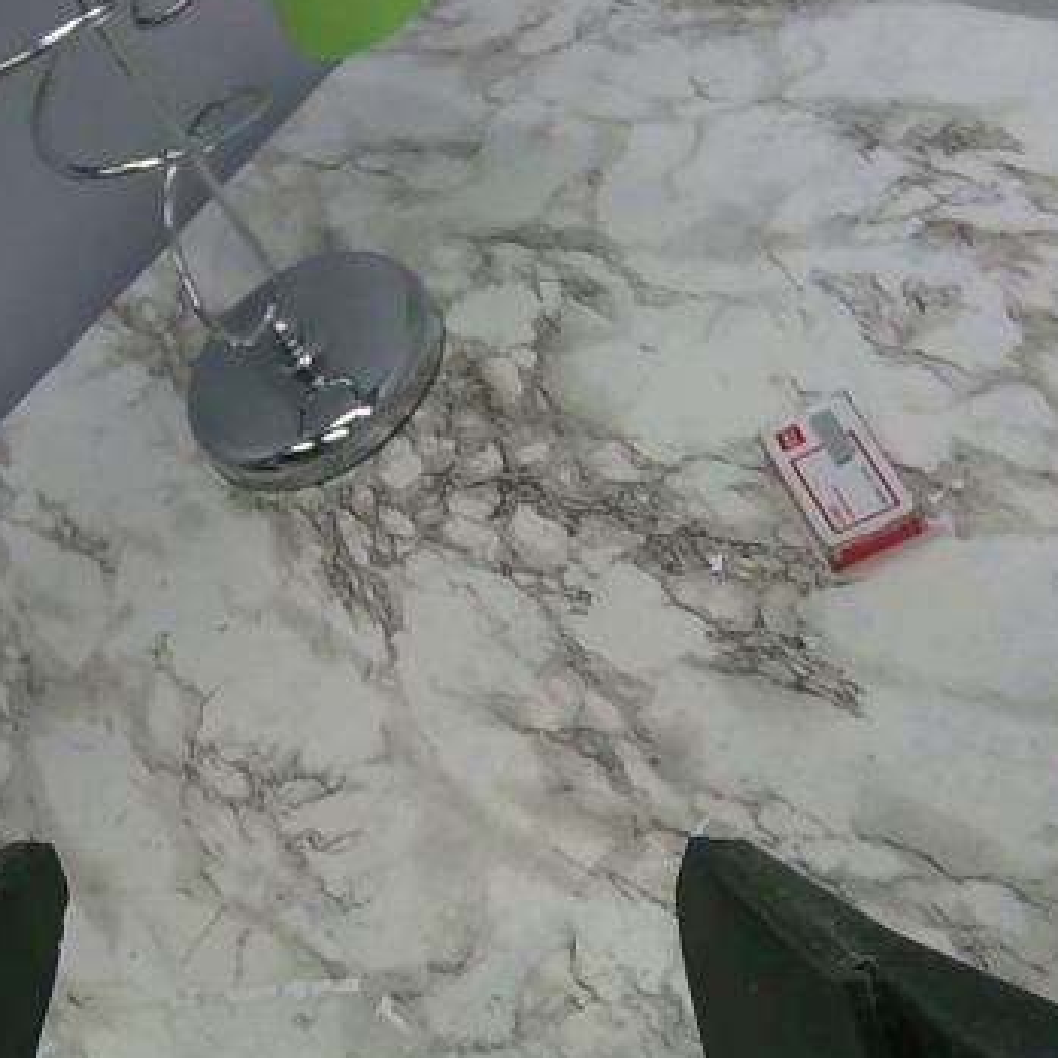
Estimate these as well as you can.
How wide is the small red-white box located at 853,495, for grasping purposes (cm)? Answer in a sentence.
To grasp the small red-white box located at 853,495, the gripper must open about 3.8 cm.
